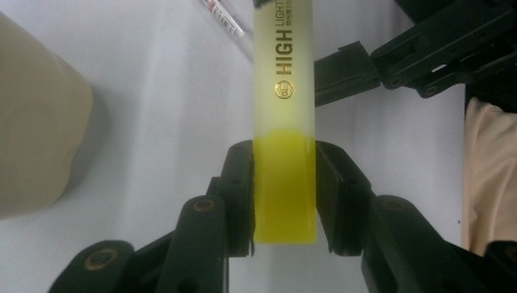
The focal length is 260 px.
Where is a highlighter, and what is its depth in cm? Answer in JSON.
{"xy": [284, 145], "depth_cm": 8.1}
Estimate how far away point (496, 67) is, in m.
0.12
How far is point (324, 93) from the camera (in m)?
0.12
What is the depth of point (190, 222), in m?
0.06
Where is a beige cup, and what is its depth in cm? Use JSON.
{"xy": [45, 92], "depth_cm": 10.9}
